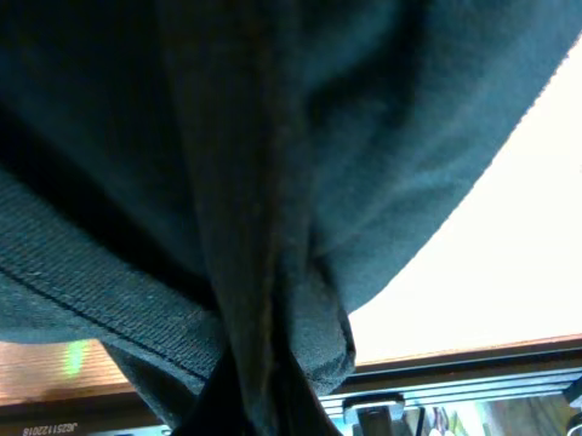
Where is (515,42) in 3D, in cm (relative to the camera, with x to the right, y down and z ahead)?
(5.4, -4.2, 9.9)

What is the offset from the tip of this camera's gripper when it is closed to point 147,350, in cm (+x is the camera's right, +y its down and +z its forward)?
(-3.5, 0.6, 2.2)

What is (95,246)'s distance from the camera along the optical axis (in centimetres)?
10.3

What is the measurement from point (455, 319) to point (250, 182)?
0.203m

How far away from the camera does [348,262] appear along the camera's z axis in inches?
5.44

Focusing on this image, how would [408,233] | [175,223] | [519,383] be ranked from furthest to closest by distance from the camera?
[519,383], [408,233], [175,223]

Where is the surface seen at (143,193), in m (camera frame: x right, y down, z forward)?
(-0.042, -0.007, 0.110)

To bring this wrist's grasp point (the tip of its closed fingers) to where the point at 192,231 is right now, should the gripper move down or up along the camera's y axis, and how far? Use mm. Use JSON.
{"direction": "up", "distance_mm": 30}

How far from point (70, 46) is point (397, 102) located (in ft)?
0.270

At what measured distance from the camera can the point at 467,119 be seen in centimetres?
11.1

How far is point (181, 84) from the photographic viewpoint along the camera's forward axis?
0.095m

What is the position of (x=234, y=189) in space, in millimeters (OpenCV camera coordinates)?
(-15, -7, 102)

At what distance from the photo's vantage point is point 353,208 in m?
0.122

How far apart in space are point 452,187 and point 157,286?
0.319ft

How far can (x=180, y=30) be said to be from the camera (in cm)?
8.9

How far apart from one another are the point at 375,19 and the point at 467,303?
0.193m

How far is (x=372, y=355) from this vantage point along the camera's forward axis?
0.956ft

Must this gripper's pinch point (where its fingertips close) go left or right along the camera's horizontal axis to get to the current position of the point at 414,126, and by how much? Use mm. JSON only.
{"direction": "right", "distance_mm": 41}

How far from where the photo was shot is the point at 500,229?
7.32 inches

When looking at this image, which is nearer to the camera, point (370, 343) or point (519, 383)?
point (370, 343)

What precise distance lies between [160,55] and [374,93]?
55mm

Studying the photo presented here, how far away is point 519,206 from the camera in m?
0.174

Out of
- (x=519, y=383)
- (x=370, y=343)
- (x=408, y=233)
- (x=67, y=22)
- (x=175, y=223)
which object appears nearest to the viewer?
(x=67, y=22)

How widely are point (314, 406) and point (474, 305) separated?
0.691ft

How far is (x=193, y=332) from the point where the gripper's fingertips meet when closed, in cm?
3.3

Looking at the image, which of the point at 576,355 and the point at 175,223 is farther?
the point at 576,355
